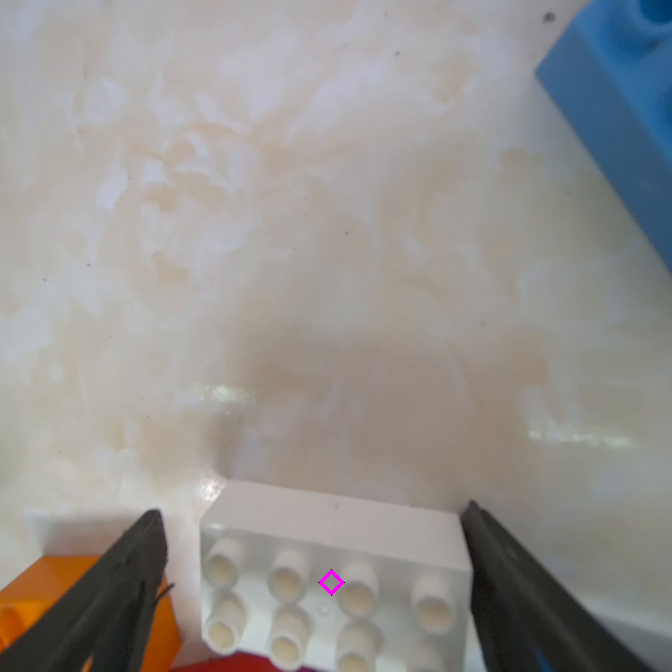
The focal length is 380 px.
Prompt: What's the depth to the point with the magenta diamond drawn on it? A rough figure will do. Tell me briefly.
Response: I'd say 3 inches.

